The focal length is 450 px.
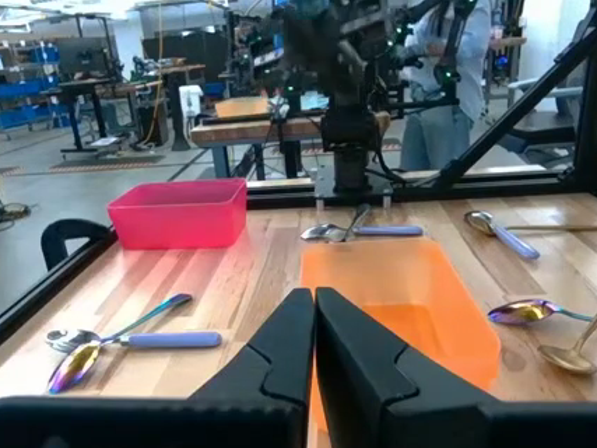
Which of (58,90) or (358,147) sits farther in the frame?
(58,90)

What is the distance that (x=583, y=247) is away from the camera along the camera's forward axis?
54.4 centimetres

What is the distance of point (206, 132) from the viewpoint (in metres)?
1.824

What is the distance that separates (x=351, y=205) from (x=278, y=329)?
676 mm

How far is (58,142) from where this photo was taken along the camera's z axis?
522.7 cm

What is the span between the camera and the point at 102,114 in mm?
5101

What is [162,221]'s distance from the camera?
62.8cm

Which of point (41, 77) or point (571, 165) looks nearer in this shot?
point (571, 165)

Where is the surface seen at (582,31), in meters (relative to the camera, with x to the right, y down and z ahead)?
(0.398, -0.270, 0.656)

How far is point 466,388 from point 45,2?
16.944 ft

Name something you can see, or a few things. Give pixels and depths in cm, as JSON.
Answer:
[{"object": "orange tray", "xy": [392, 304], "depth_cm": 45.5}]

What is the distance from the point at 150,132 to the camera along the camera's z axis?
4.998m

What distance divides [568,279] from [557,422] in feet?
1.680

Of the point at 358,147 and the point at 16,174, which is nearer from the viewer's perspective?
the point at 358,147

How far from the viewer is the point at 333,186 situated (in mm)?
775

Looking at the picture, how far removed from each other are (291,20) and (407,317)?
0.344 meters

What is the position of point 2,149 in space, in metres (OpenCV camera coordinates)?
(-3.330, -0.841, 4.894)

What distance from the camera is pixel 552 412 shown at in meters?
0.036
